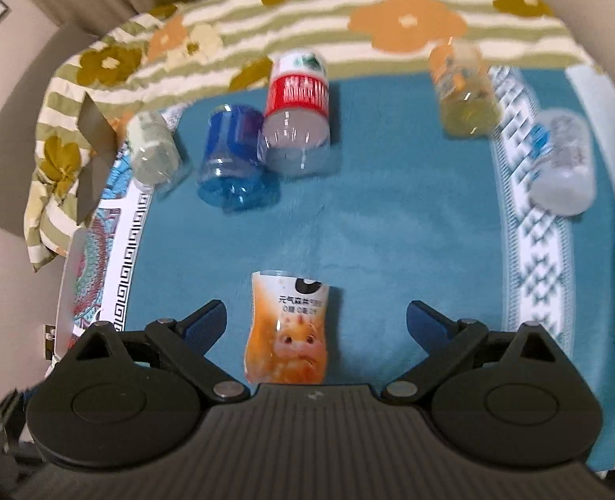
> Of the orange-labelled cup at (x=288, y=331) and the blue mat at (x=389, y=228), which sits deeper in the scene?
blue mat
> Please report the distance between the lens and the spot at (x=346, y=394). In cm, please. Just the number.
5.7
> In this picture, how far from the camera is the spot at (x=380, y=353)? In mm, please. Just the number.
212
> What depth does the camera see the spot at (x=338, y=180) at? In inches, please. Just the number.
10.3
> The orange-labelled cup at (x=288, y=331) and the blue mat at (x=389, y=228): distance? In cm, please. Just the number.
11.8
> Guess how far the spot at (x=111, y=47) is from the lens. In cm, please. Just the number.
85.3
